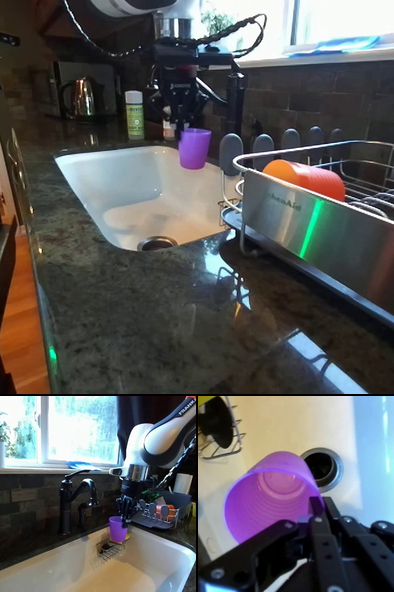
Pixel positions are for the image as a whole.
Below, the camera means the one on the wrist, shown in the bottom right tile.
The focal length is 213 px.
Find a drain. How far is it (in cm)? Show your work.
Location: (325, 469)
Edge pixels: (315, 447), (336, 485)
Apparent span = sqrt((336 - 315)**2 + (485 - 447)**2) = 43 px
Actual span ~ 10.5 cm
Distance = focal length * actual span / apparent span = 213 * 10.5 / 43 = 52.0 cm
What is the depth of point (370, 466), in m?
0.481
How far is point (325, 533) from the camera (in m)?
0.107
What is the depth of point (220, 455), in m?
0.349
